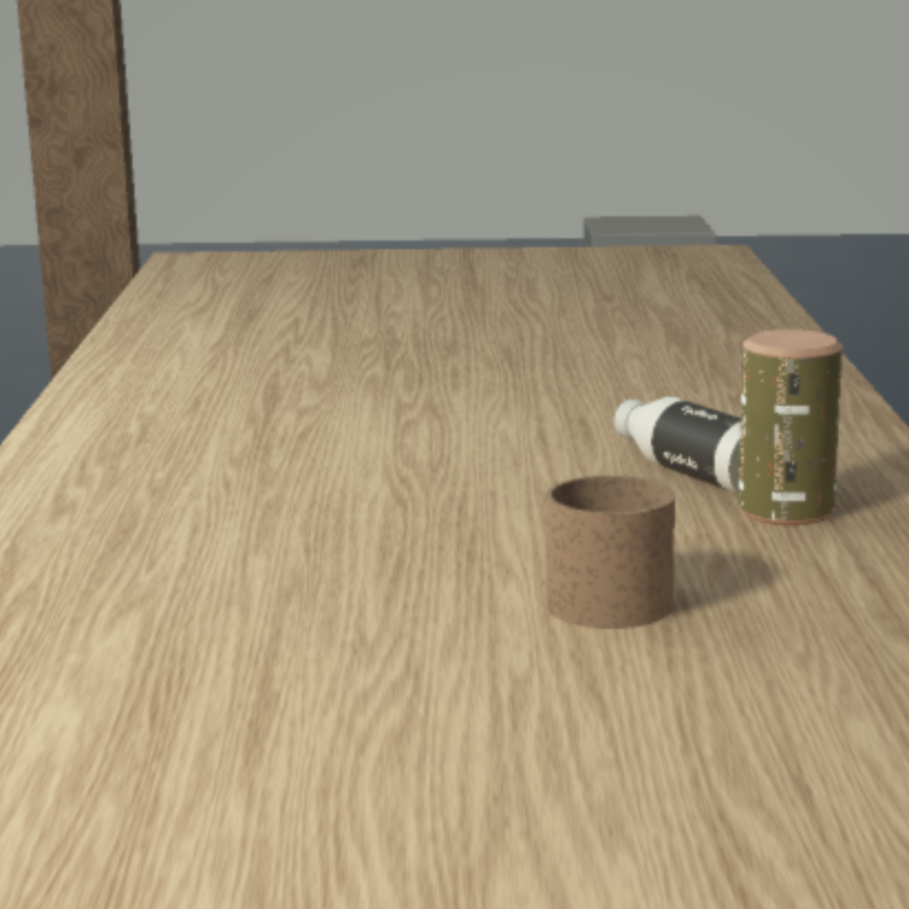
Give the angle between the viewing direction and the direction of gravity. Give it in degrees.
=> 74 degrees
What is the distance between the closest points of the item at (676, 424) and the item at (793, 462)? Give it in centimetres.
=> 0.6 centimetres
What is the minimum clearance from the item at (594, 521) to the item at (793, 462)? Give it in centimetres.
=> 14.8 centimetres
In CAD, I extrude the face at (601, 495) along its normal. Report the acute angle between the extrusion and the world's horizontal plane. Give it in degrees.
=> 0 degrees
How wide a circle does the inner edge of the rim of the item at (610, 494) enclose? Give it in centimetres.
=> 7.0 centimetres
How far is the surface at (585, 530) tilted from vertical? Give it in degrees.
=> 0 degrees
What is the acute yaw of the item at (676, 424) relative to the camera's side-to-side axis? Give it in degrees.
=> 57 degrees
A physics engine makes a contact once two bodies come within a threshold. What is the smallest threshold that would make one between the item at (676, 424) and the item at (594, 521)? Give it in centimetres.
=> 18.0 centimetres
